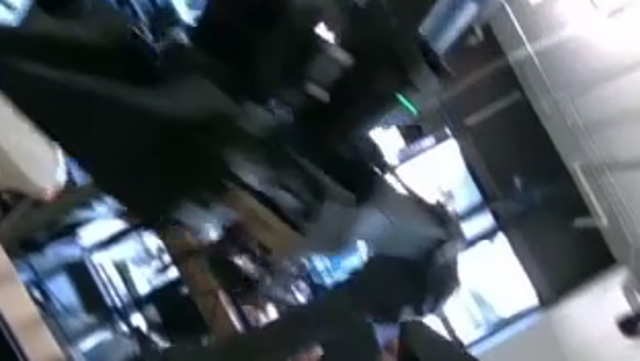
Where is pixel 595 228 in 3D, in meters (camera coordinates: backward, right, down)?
(-5.026, 2.109, 0.372)

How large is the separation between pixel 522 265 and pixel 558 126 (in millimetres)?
1065

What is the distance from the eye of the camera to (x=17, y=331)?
0.682 m

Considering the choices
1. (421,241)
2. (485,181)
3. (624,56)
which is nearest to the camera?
(421,241)

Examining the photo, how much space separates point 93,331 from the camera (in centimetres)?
282.7

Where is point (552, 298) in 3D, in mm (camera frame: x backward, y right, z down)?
(-4887, 1743, 885)

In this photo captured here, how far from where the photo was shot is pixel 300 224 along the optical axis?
0.246m

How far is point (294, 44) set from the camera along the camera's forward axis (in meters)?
0.277

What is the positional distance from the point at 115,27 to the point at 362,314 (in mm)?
403

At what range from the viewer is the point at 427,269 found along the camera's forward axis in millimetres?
596

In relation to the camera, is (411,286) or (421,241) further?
(411,286)

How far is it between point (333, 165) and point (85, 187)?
1615mm

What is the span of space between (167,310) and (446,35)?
7.207 feet

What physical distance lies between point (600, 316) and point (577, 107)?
5.105 feet

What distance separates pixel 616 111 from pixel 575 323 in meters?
1.603

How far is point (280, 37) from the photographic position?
10.93 inches

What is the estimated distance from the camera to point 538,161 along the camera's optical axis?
16.444 ft

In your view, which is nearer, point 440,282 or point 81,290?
point 440,282

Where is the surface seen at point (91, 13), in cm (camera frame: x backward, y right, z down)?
(-28.2, -9.4, -6.9)

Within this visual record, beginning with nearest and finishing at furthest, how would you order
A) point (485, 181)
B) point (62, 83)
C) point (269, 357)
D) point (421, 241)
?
1. point (62, 83)
2. point (421, 241)
3. point (269, 357)
4. point (485, 181)

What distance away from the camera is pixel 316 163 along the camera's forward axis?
35.0 centimetres

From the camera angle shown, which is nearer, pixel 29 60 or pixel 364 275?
pixel 29 60

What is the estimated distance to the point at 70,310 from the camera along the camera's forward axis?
273.0 centimetres
